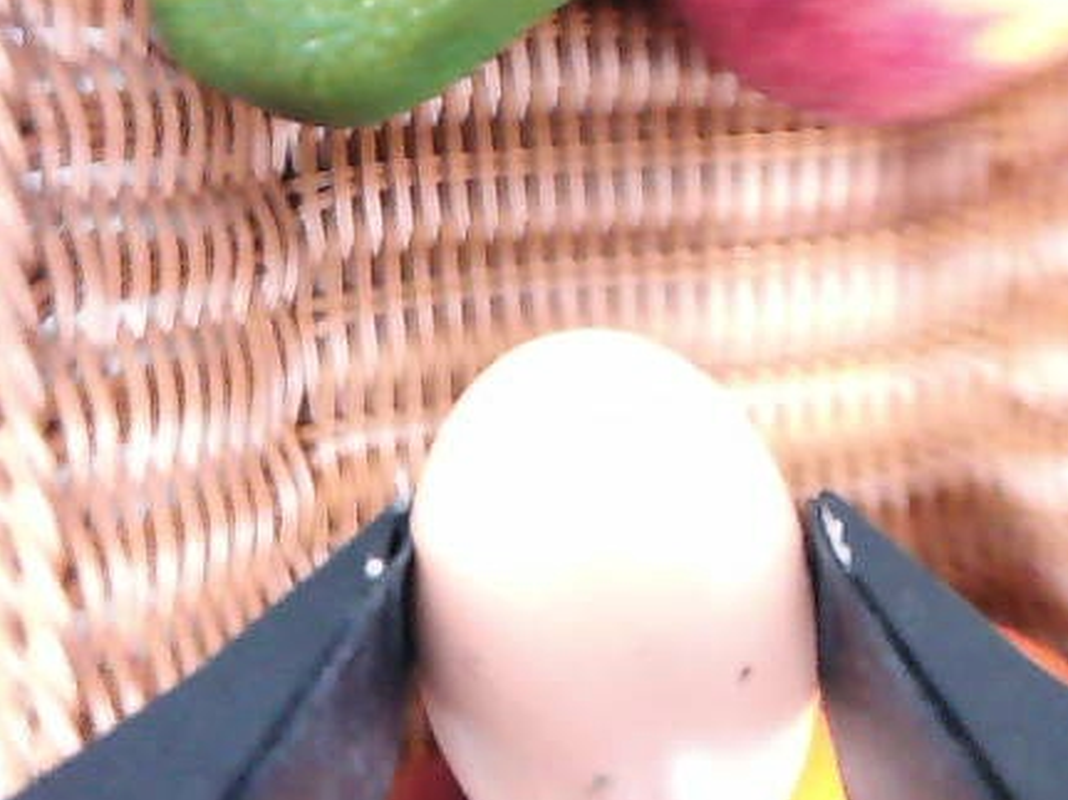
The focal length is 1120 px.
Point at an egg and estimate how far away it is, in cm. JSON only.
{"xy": [618, 647], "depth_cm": 9.8}
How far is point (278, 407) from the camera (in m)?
0.202
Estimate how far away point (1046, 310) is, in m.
0.201
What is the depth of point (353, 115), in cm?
17.6
